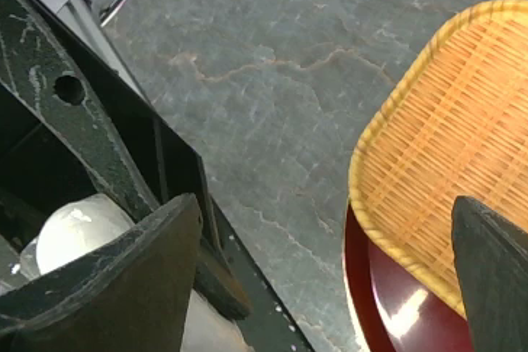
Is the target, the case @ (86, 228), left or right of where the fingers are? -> left
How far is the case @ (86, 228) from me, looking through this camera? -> 15.0 cm
